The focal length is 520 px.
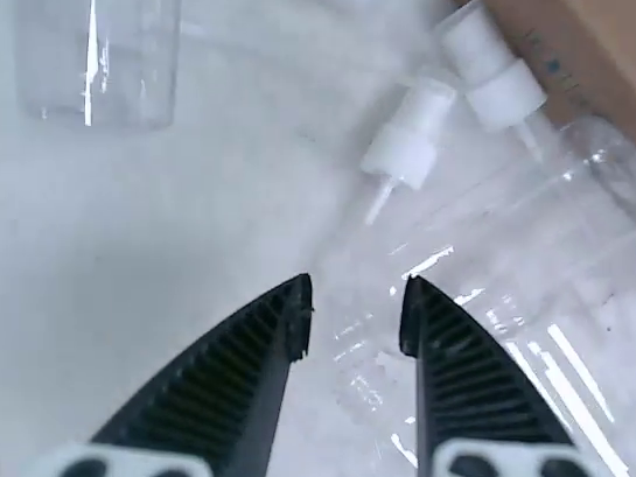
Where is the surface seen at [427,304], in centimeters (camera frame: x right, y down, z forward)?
(2.6, 1.6, 12.5)

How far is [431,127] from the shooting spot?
0.19m

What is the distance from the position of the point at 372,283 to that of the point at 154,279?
81 mm

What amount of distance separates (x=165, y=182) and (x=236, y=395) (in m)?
0.12

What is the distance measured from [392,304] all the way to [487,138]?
7.2cm

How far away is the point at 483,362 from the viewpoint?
101mm

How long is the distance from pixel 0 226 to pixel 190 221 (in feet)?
0.23

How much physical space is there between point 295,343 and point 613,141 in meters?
0.12

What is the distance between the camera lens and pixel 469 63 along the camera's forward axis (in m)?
0.18

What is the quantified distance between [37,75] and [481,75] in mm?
161

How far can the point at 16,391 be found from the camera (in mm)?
199

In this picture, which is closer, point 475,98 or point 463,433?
point 463,433

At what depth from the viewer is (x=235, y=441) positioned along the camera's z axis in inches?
3.44

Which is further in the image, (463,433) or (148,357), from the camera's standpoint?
(148,357)

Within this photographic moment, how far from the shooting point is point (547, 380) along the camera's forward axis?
19.5 cm

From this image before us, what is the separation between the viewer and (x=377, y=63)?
19.7 centimetres

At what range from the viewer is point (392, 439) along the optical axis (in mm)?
196

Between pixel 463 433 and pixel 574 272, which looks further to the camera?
pixel 574 272

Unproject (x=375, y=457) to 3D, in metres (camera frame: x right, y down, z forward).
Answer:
(0.021, 0.082, 0.197)

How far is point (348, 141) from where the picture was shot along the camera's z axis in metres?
0.20

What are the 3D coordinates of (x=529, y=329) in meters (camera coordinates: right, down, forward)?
(0.080, 0.034, 0.195)
